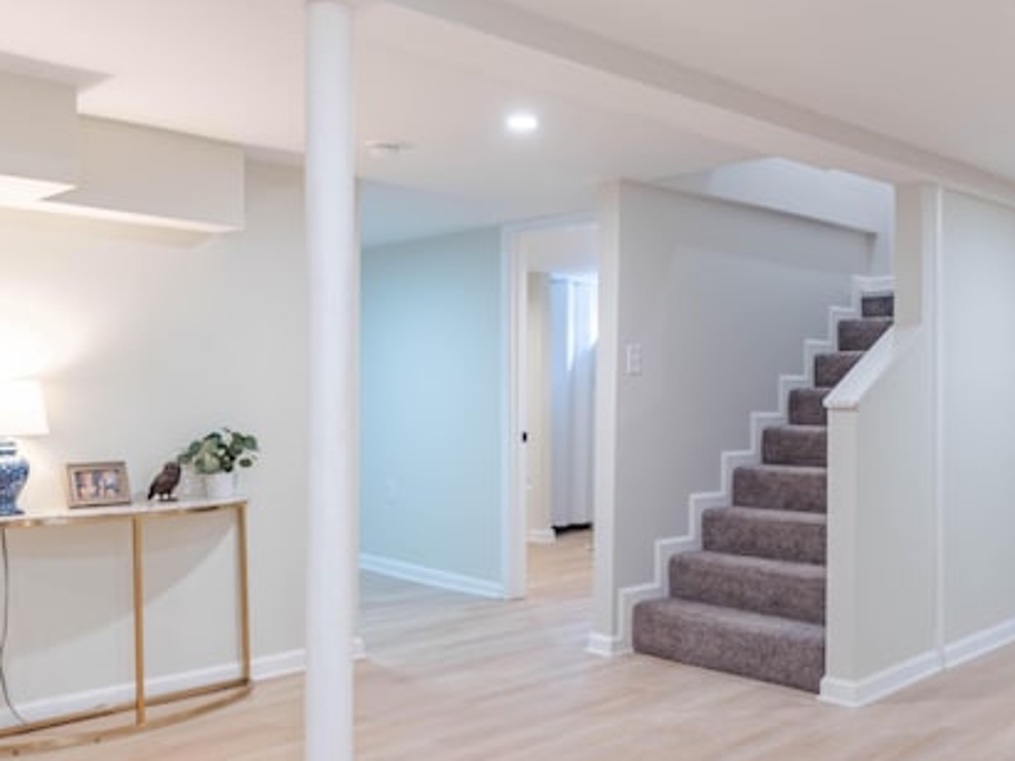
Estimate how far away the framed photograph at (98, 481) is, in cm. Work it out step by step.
Edge pixels: (67, 484), (130, 484)
Physical size ≈ 23.5 cm
Size in the image = 130 - 67 = 63 px
Focal length ≈ 1040 px
Distance = focal length * physical size / size in the image = 1040 * 23.5 / 63 = 387.9 cm
